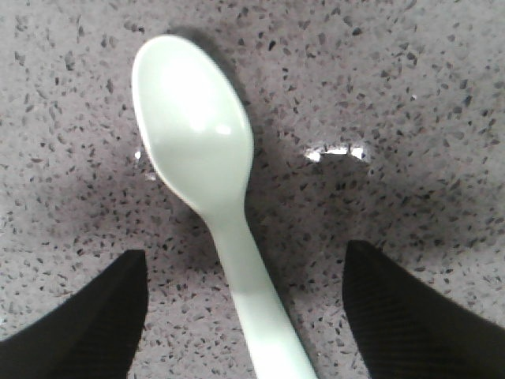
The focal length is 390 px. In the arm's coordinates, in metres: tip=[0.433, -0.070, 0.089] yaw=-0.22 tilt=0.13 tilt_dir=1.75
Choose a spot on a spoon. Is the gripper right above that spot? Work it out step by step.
Spoon: pixel (193, 134)
Going straight down, the gripper lands at: (245, 247)
Error right in the picture ≈ -0.017 m
Error up in the picture ≈ 0.039 m
Picture right, in the arm's axes = (cos(yaw), sin(yaw)) = (cos(-0.22), sin(-0.22)) = (0.976, -0.218)
Picture up, in the arm's axes = (-sin(yaw), cos(yaw)) = (0.218, 0.976)
Move = error right · picture right + error up · picture up = -0.017 · (0.976, -0.218) + 0.039 · (0.218, 0.976) = (-0.008, 0.042) m
Target = tip + move = (0.433, -0.070) + (-0.008, 0.042) = (0.425, -0.028) m
Length of the move = √((-0.008)² + 0.042²) = 0.043 m
Lined up (within 0.02 m)? 0.043 ≥ 0.02, so no
